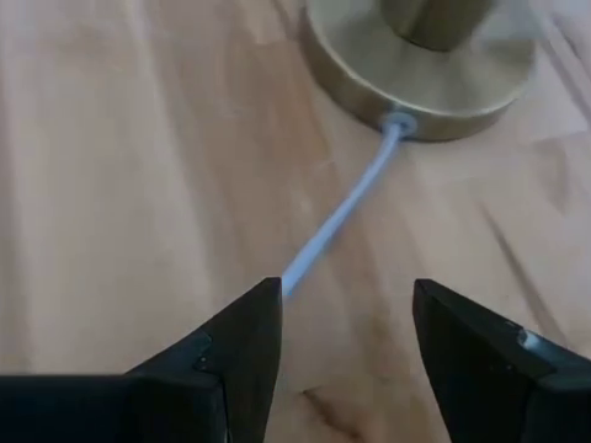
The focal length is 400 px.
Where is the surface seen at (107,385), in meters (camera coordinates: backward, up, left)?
(-0.034, -0.014, 0.016)

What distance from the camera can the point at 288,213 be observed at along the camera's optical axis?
5.16 inches

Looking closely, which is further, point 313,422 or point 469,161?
point 469,161

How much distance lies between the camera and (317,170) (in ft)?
0.454

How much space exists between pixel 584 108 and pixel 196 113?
0.165 meters

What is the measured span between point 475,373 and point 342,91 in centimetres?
10.8

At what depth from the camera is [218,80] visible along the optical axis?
0.147m

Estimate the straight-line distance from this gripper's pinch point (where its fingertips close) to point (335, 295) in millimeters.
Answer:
16

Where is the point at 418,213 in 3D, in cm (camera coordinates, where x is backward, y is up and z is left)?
(-13.7, 0.3, -4.3)

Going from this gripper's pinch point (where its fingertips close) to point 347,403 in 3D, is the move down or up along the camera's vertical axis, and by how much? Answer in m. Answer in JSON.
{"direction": "down", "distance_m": 0.033}

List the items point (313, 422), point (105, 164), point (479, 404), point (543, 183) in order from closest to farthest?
point (479, 404) < point (313, 422) < point (105, 164) < point (543, 183)

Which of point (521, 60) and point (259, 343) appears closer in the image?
point (259, 343)

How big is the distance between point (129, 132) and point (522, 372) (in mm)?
129

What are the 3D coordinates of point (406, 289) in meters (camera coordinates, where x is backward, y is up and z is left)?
(-0.126, -0.022, -0.036)

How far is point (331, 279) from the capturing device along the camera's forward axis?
4.90 inches

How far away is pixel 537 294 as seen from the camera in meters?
0.131

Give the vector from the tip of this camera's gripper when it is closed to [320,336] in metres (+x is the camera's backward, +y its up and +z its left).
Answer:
(-0.009, -0.015, 0.009)

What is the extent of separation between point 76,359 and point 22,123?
0.254ft

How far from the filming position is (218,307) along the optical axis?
0.117m

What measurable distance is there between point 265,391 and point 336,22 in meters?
0.130

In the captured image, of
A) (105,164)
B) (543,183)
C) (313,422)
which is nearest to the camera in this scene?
(313,422)

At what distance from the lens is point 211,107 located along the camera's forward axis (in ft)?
0.468

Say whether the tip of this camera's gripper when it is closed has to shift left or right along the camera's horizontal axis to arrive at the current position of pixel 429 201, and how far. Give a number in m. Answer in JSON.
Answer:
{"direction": "right", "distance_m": 0.031}

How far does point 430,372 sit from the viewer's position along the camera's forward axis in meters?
0.093

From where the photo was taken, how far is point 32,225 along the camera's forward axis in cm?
11.9

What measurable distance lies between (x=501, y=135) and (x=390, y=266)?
0.077 metres

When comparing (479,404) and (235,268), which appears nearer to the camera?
(479,404)
